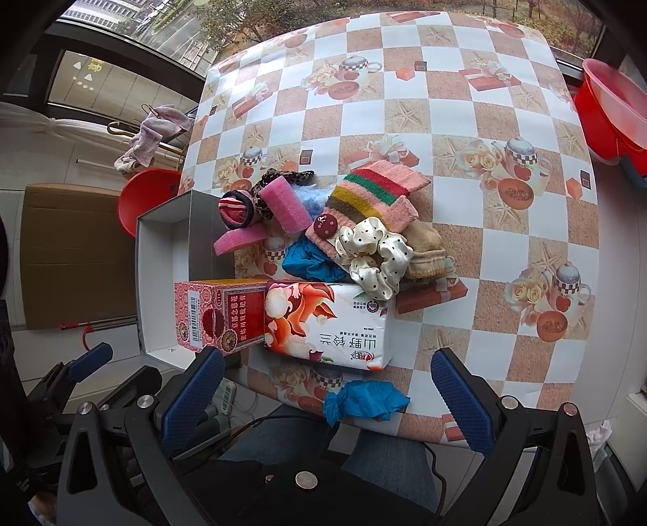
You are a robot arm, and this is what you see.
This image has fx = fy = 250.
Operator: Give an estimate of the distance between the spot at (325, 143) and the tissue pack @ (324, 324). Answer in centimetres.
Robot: 26.1cm
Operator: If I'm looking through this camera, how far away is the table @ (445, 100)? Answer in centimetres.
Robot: 26.1cm
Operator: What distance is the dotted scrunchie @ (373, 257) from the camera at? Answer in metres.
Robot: 0.246m
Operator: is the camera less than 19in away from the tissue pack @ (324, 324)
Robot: yes
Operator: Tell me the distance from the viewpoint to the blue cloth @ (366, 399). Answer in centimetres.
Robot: 25.7cm
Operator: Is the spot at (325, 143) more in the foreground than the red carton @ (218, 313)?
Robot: no
